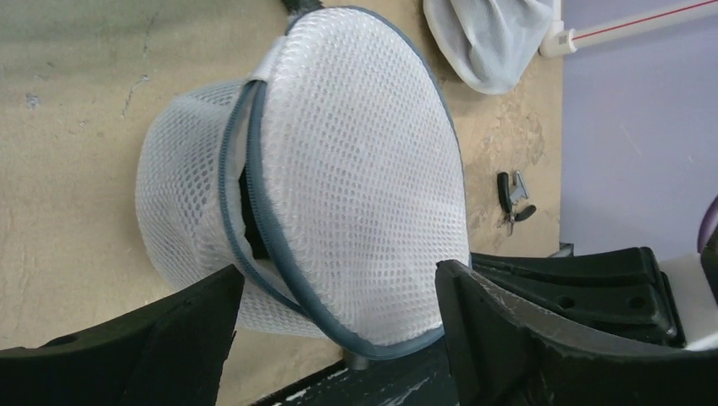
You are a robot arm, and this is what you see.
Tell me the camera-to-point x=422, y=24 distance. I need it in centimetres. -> I'd estimate 37.9 cm.
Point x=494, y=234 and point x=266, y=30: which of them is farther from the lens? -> I think point x=494, y=234.
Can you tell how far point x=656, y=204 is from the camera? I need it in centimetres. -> 57.7 cm, roughly.
